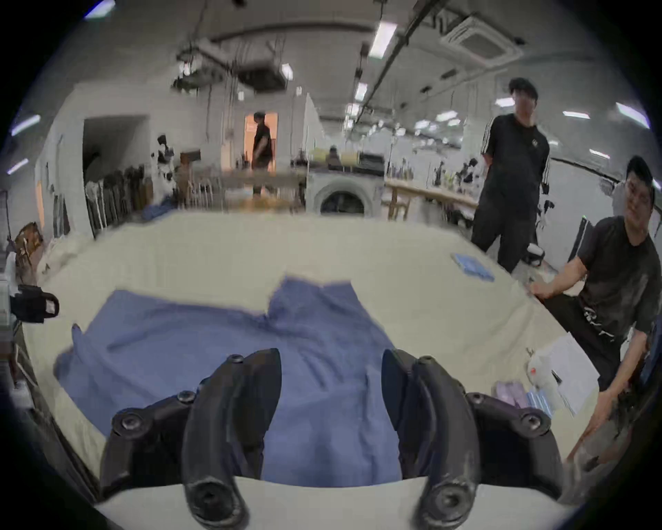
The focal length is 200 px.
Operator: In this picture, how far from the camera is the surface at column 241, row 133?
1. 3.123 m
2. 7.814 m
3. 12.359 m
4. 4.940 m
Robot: 4.
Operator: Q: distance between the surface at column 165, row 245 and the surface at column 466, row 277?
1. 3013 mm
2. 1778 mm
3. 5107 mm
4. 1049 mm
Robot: 4.
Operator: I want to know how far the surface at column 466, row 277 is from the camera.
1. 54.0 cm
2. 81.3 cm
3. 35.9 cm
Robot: 1.
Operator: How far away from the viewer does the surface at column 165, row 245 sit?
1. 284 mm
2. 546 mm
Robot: 2.
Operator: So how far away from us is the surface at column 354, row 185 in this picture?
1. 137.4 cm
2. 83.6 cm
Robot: 1.
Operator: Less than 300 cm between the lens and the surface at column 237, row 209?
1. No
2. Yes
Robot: 2.
